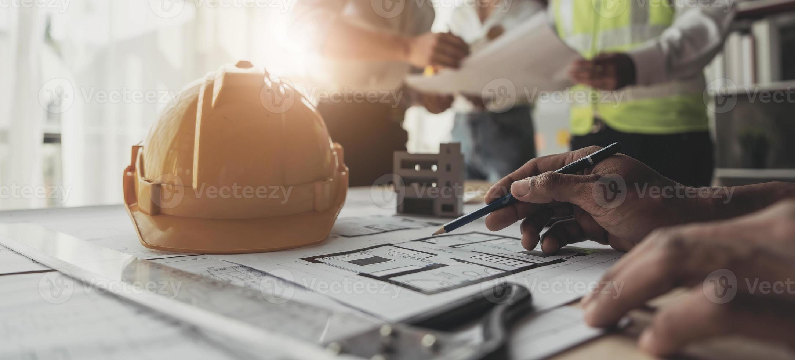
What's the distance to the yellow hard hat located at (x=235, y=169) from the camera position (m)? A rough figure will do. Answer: Around 0.53 m.
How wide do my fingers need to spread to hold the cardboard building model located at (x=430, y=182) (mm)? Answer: Around 87 mm.
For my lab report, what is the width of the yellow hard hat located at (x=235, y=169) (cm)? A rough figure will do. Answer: Around 21 cm.
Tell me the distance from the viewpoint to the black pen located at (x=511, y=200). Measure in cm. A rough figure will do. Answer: Around 54 cm.
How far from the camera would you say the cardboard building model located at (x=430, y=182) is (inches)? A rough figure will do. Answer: Around 30 in.
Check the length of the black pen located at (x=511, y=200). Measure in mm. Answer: Around 191 mm.
